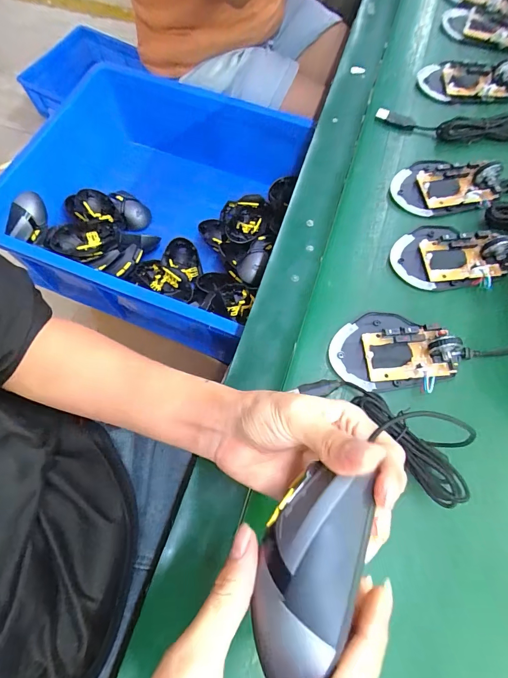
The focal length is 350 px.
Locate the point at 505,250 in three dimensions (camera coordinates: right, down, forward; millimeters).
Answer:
(234, -82, 327)

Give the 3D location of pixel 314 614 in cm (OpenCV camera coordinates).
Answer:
(2.6, 11.7, 14.5)

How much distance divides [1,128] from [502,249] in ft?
6.126

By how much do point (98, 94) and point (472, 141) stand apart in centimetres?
74.7

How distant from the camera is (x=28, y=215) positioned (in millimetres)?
631

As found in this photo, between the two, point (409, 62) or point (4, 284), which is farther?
point (409, 62)

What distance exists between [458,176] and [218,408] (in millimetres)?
354

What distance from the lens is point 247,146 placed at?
73.6 cm

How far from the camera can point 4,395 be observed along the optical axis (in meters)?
0.312

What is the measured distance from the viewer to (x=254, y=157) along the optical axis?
2.480 feet

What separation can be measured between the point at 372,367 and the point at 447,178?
0.231 metres

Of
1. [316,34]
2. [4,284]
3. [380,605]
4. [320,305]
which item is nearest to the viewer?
[380,605]

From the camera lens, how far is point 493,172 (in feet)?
1.170

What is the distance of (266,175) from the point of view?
0.782m

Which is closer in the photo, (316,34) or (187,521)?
(187,521)

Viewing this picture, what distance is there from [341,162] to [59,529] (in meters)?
0.454

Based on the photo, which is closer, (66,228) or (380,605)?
(380,605)

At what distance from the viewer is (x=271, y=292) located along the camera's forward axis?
0.343m

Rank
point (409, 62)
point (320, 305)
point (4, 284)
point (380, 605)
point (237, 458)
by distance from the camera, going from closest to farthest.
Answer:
point (380, 605) < point (237, 458) < point (4, 284) < point (320, 305) < point (409, 62)

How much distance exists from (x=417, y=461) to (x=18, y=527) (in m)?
0.307

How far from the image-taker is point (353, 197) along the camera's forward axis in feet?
1.240

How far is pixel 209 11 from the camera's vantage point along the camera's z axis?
627 mm

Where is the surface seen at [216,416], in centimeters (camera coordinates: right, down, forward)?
(-2.6, 5.5, 24.2)
